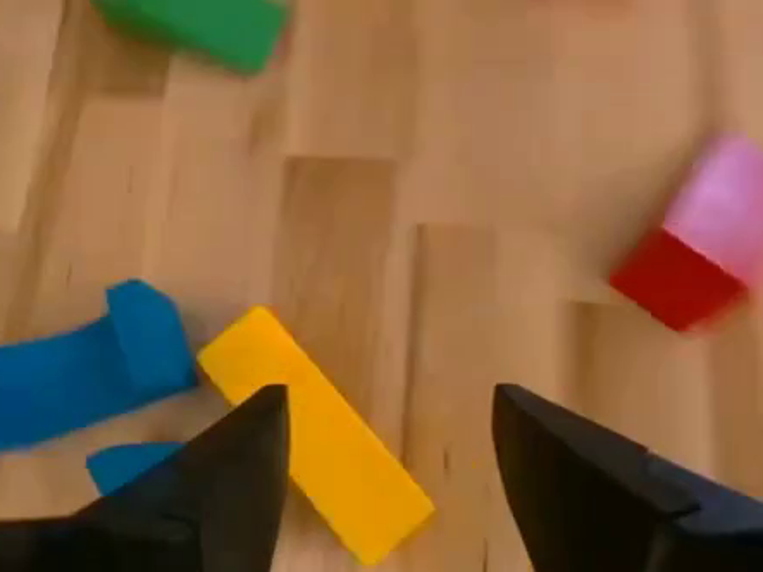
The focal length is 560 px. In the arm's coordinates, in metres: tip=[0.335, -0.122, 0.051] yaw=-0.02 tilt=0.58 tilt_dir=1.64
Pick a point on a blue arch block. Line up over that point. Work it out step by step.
Blue arch block: at (30, 390)
Where the gripper would land: (391, 416)
Gap right in the image ≈ -0.104 m
Gap up in the image ≈ 0.006 m
Image right, in the arm's axes = (cos(yaw), sin(yaw)) = (cos(-0.02), sin(-0.02)) = (1.000, -0.020)
Image up, in the arm's axes = (-sin(yaw), cos(yaw)) = (0.020, 1.000)
Move = gap right × image right + gap up × image up = -0.104 × (1.000, -0.020) + 0.006 × (0.020, 1.000) = (-0.104, 0.008) m
New position = tip + move = (0.335, -0.122) + (-0.104, 0.008) = (0.231, -0.114) m
Length of the move = √((-0.104)² + 0.008²) = 0.104 m
Already lined up (within 0.02 m)? 0.104 ≥ 0.02, so no
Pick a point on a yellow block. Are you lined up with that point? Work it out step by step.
Yellow block: at (355, 481)
Where the gripper would land: (391, 416)
Gap right in the image ≈ -0.011 m
Gap up in the image ≈ -0.018 m
Image right, in the arm's axes = (cos(yaw), sin(yaw)) = (cos(-0.02), sin(-0.02)) = (1.000, -0.020)
Image up, in the arm's axes = (-sin(yaw), cos(yaw)) = (0.020, 1.000)
Move = gap right × image right + gap up × image up = -0.011 × (1.000, -0.020) + (-0.018) × (0.020, 1.000) = (-0.011, -0.018) m
New position = tip + move = (0.335, -0.122) + (-0.011, -0.018) = (0.324, -0.140) m
Length of the move = √((-0.011)² + (-0.018)²) = 0.021 m
Lined up (within 0.02 m)? 0.021 ≥ 0.02, so no
